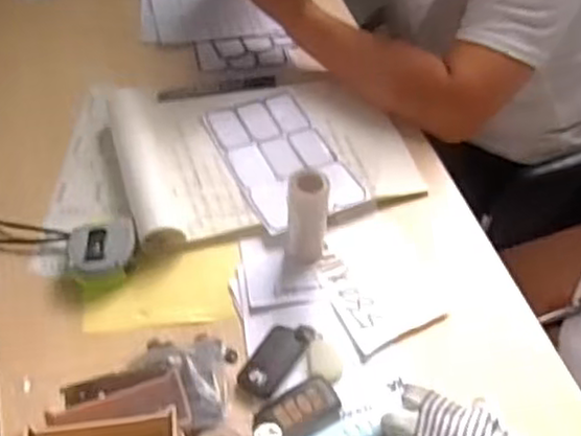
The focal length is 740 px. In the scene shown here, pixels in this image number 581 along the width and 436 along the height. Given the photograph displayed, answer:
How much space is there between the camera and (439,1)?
1001 mm

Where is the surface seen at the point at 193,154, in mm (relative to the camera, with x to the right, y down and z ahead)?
(-106, -70, 820)

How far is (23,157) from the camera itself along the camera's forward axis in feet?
2.711

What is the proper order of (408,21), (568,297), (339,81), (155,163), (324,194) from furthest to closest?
1. (568,297)
2. (408,21)
3. (339,81)
4. (155,163)
5. (324,194)

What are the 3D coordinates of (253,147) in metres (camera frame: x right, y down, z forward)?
(-0.041, -0.079, 0.834)

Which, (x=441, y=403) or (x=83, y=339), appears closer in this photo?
(x=441, y=403)

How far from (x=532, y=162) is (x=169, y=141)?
1.980 feet

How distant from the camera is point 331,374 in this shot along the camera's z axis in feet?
2.184

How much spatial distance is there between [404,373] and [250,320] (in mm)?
153

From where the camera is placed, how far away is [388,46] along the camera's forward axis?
859 millimetres

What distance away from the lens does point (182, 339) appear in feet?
2.237

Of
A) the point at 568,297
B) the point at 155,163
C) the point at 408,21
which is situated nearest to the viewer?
the point at 155,163

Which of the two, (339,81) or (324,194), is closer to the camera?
(324,194)

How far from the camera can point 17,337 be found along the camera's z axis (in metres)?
0.680

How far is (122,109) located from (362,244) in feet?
1.019

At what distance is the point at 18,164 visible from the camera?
0.818m

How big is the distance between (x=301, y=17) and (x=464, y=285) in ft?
1.231

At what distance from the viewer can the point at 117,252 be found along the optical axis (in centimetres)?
72.1

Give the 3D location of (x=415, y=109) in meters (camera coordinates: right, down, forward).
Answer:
(0.149, -0.129, 0.864)

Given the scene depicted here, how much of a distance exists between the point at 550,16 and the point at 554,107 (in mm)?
211

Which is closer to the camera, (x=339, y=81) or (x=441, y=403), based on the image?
(x=441, y=403)

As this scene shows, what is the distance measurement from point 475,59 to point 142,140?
0.393 m

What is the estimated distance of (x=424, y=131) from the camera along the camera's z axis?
2.848ft
